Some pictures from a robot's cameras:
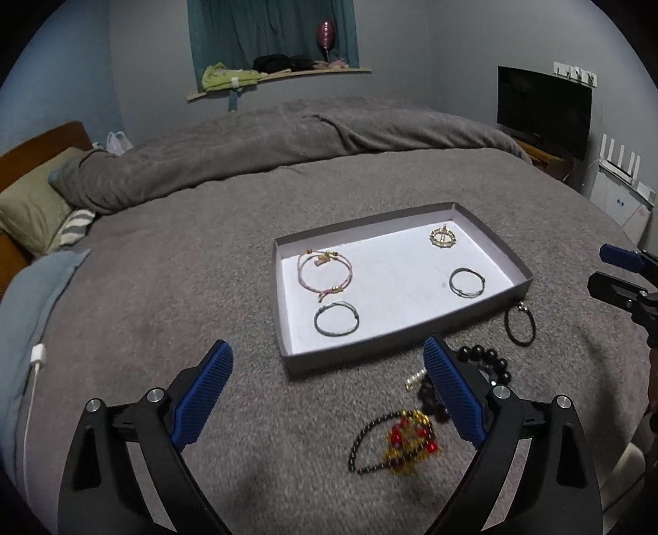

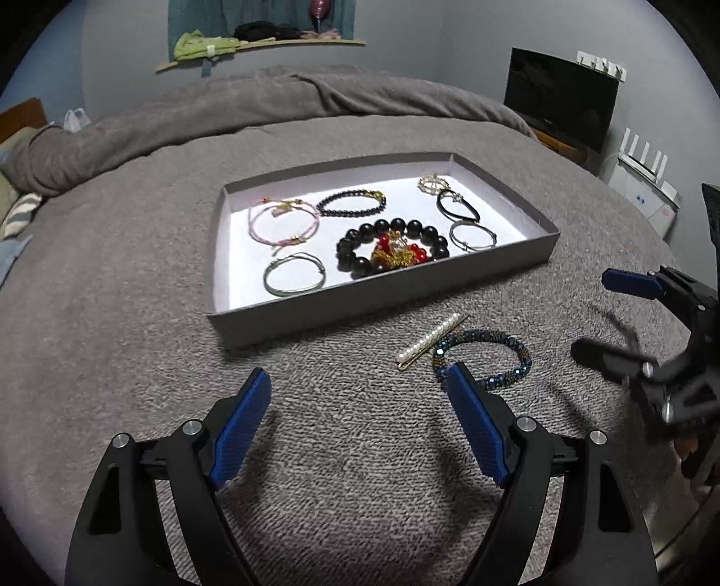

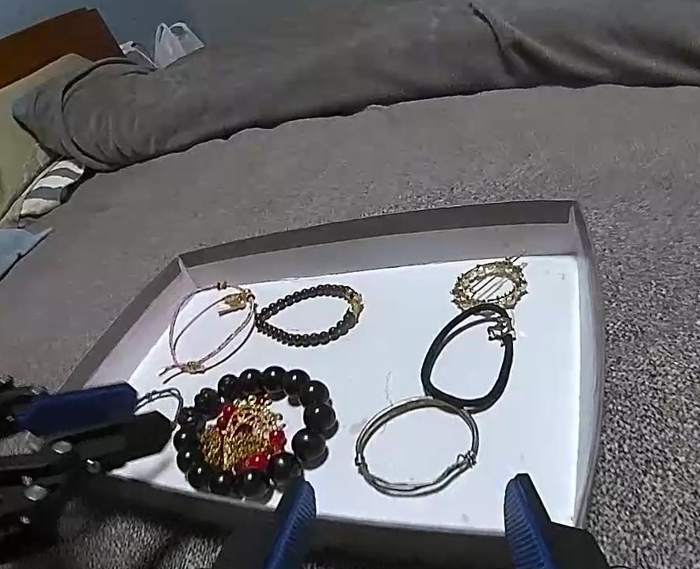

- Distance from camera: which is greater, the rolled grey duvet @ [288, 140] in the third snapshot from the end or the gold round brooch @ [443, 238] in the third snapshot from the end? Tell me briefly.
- The rolled grey duvet is further.
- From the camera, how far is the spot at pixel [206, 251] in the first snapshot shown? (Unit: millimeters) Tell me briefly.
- Around 399 millimetres.
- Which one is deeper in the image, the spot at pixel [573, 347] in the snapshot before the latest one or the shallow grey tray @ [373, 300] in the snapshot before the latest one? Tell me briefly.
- It would be the shallow grey tray @ [373, 300] in the snapshot before the latest one.
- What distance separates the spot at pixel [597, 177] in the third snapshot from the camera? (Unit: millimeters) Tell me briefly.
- The camera is 335 millimetres from the spot at pixel [597, 177] in the third snapshot.
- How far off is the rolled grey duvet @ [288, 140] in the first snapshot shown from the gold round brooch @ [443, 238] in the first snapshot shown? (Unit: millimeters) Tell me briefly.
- It comes to 546 millimetres.
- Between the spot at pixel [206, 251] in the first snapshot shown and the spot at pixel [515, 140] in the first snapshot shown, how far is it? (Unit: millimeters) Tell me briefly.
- Looks like 1701 millimetres.
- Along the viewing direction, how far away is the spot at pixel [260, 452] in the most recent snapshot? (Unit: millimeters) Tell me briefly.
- It's 207 millimetres away.
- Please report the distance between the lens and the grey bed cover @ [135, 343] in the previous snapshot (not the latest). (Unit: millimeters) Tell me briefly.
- Estimated at 157 millimetres.
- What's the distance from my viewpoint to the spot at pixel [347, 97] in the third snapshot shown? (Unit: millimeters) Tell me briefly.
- Approximately 697 millimetres.
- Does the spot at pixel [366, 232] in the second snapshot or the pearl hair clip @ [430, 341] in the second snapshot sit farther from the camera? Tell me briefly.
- The spot at pixel [366, 232] in the second snapshot, it's more distant.
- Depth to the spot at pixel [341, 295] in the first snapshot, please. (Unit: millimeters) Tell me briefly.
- The spot at pixel [341, 295] in the first snapshot sits about 298 millimetres away.
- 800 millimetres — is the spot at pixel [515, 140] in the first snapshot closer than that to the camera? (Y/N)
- N.
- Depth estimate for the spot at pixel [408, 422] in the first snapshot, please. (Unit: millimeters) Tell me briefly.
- It's about 173 millimetres away.
